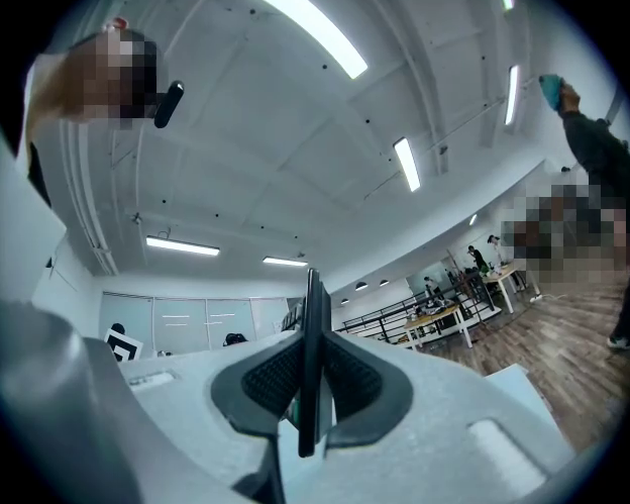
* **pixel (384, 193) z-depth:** 3.4 meters
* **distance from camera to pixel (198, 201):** 2.3 meters
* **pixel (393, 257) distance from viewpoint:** 3.5 meters
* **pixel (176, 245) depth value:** 1.9 meters
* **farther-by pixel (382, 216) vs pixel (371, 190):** 0.6 meters
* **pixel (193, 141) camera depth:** 1.5 meters
